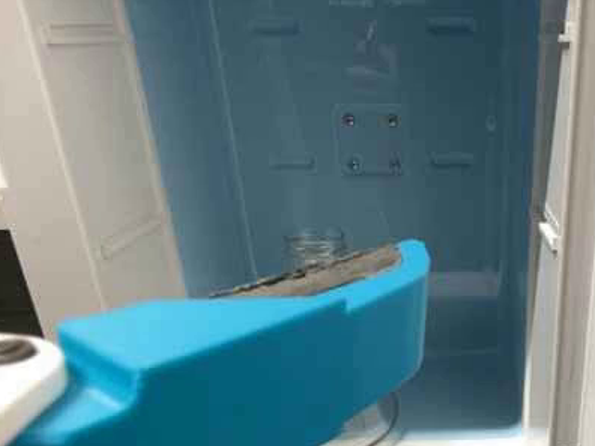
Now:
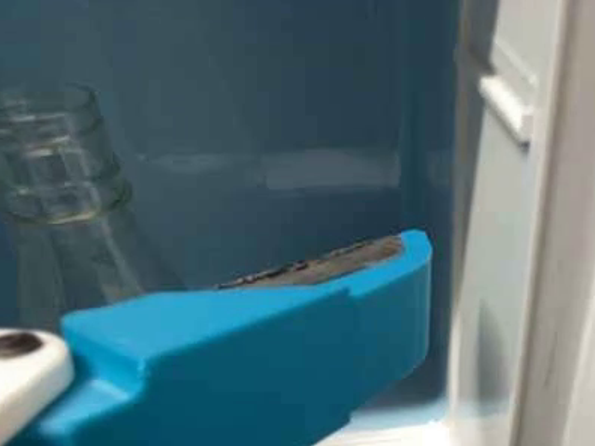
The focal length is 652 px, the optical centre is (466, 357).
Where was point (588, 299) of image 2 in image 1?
[588, 328]
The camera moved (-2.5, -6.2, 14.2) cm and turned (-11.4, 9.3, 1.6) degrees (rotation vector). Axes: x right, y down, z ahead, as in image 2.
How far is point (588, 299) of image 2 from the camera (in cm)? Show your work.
Same point in image 1: (588, 328)
Lens distortion: small
Corrected for the turn = (588, 328) rotated by (11.4, -9.3, -1.6) degrees = (480, 194)
Shift in x = 480 − 588 = -108 px
Pixels from centre = 480 − 466 = 14 px
Depth = (focal length × move right − pixels from centre × move ahead) ÷ shift = (652 × (-2.5) − 14 × 14.2) ÷ (-108) = (-1630 − 198.8) ÷ (-108) = -1828.8 ÷ (-108) = 16.9 cm
